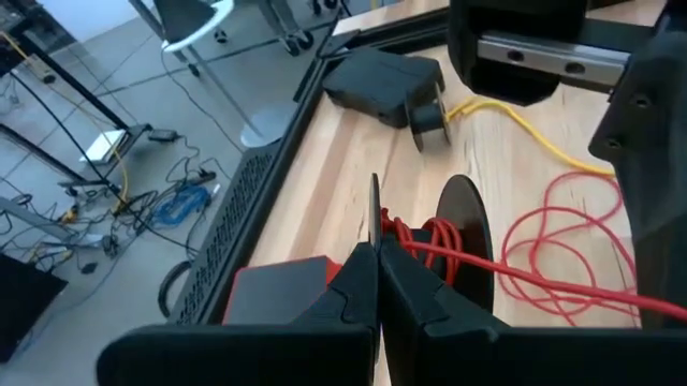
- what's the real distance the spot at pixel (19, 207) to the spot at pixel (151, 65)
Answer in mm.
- Around 2055 millimeters
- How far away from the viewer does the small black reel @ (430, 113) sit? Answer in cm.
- Around 36 centimeters
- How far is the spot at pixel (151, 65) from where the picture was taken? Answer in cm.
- Around 347 centimeters
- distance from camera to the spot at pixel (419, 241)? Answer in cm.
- Around 12 centimeters
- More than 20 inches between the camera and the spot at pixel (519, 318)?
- No
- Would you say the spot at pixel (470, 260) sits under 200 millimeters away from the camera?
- Yes
